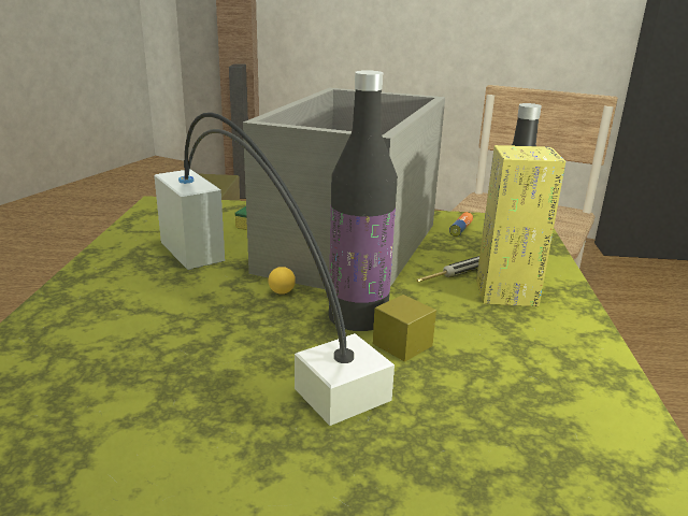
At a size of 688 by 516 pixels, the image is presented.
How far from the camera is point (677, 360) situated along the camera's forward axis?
7.141 feet

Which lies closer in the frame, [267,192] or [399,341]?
[399,341]

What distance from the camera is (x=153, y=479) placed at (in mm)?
523

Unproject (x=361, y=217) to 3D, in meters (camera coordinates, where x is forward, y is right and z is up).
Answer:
(0.694, 0.020, 0.045)

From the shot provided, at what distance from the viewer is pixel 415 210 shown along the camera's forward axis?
3.055 feet

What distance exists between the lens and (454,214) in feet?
3.727

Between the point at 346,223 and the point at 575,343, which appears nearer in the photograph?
the point at 346,223

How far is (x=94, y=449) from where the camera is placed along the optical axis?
553 mm

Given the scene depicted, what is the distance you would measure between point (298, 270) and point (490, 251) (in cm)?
25.9

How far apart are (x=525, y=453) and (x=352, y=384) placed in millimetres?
169

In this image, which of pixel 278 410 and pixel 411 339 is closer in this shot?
pixel 278 410

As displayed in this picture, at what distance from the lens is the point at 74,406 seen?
606 mm

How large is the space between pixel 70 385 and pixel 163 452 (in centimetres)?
15.6

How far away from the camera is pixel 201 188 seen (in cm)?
87.4

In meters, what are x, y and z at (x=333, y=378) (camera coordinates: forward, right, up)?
(0.586, -0.010, -0.115)

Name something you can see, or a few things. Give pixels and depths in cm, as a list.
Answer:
- box [518, 224]: 78.0 cm
- bottle [362, 211]: 69.0 cm
- block [403, 327]: 68.4 cm
- screwdriver [456, 269]: 89.4 cm

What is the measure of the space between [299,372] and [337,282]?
0.150 meters

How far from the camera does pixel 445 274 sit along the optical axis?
894mm
